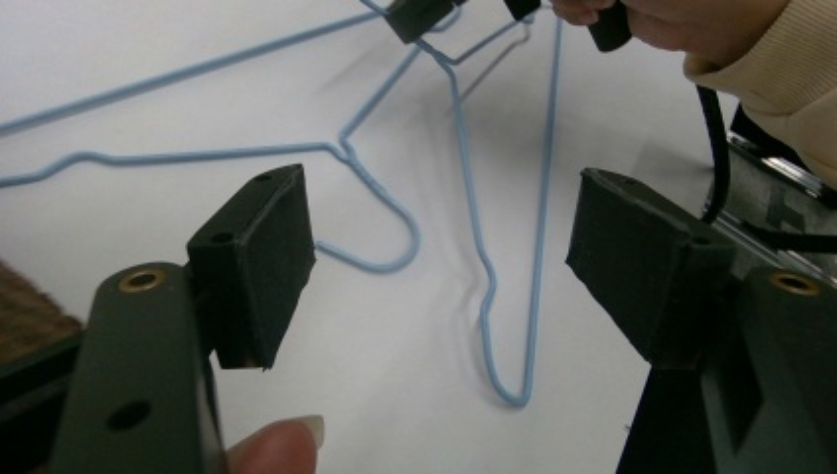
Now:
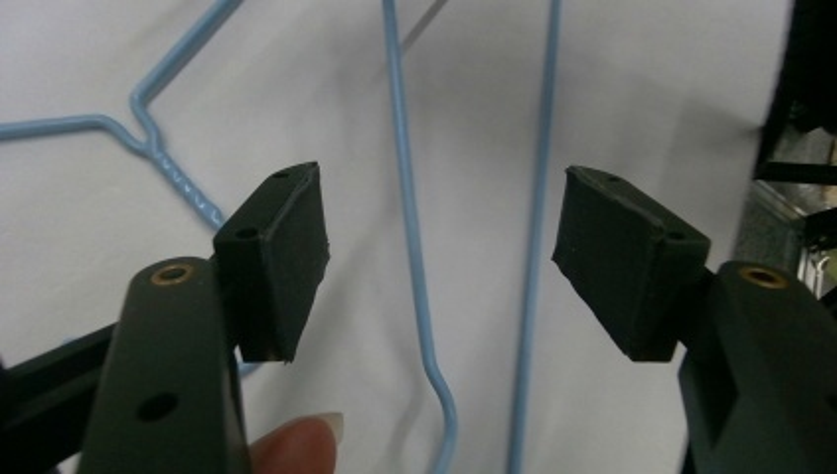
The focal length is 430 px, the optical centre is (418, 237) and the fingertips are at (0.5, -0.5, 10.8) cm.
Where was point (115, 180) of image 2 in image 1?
[333, 175]
